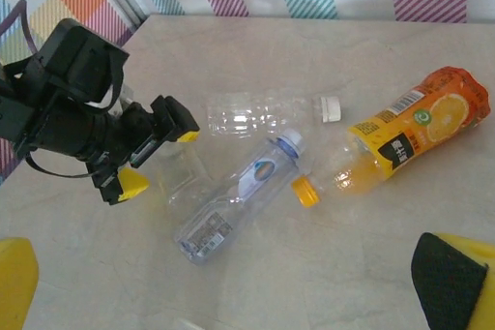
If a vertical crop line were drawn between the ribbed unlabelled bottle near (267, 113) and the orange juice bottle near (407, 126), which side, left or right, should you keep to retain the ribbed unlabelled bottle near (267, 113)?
left
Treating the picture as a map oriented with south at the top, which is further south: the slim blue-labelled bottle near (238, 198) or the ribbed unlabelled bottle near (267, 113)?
the ribbed unlabelled bottle
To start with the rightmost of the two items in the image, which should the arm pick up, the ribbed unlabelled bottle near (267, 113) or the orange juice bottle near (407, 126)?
the orange juice bottle
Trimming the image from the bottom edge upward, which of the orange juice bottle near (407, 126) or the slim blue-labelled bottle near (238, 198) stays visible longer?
the orange juice bottle
